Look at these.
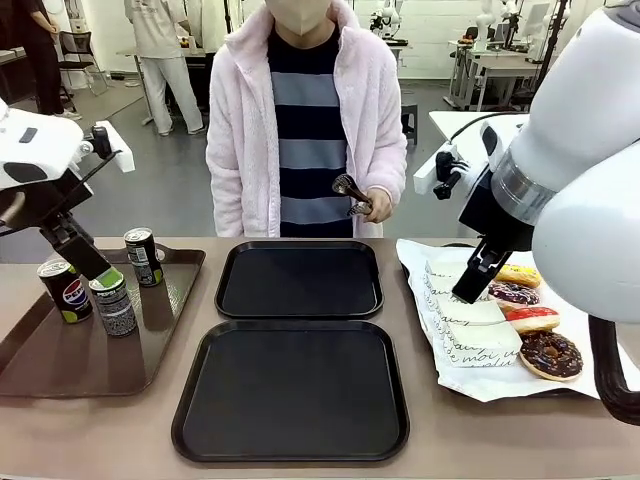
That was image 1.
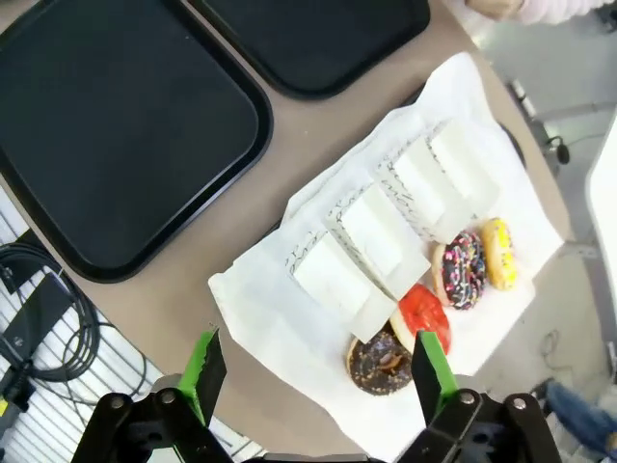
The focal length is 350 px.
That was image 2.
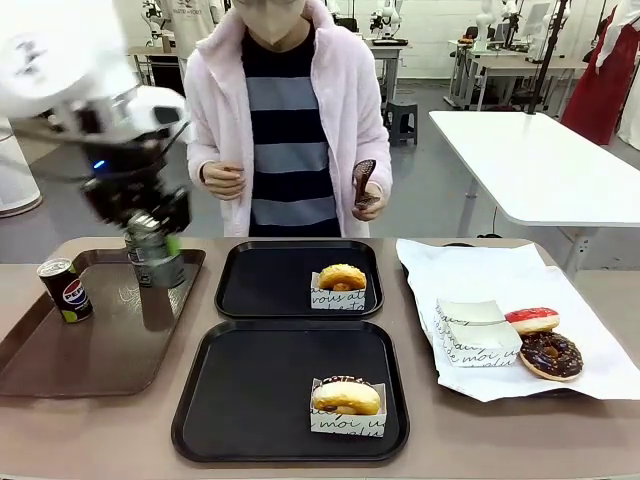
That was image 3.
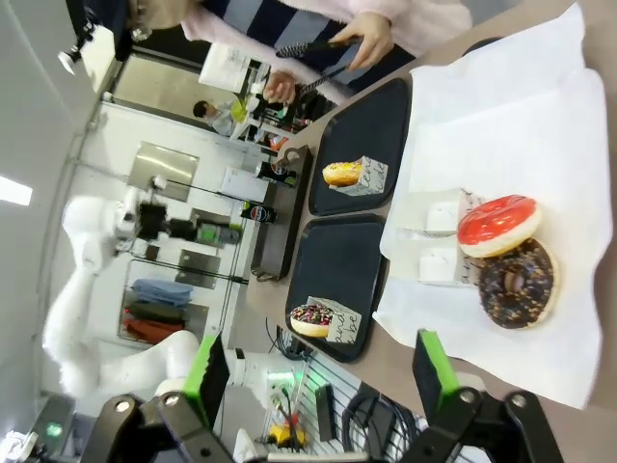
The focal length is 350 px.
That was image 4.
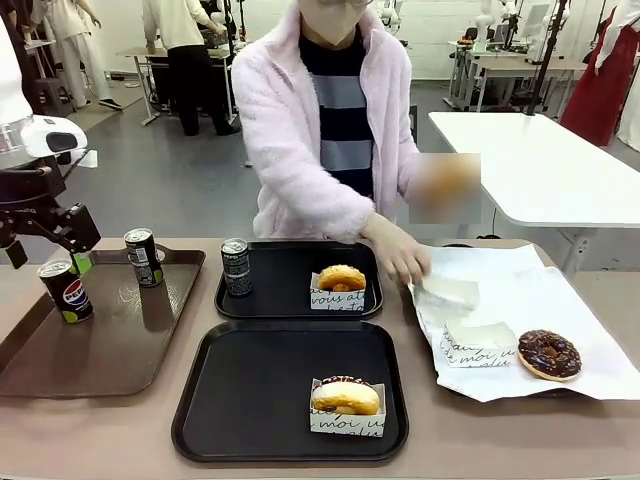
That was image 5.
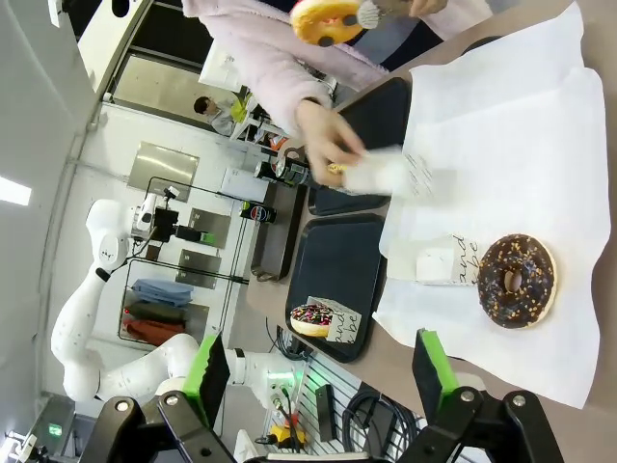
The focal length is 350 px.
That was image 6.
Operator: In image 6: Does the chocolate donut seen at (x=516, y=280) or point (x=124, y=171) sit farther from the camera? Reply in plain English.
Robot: point (x=124, y=171)
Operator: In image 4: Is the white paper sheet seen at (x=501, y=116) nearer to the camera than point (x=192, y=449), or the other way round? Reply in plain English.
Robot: I'd say point (x=192, y=449).
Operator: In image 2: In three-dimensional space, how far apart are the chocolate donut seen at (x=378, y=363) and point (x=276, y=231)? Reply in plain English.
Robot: Straight line: 16.2 cm.
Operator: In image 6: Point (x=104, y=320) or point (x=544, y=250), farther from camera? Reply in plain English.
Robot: point (x=104, y=320)
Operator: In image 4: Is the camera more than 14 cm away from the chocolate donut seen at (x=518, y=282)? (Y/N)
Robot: Y.
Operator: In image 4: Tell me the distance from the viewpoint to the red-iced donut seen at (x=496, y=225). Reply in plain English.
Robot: The camera is 27.6 cm from the red-iced donut seen at (x=496, y=225).
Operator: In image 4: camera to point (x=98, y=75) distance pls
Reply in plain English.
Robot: Around 343.1 cm.
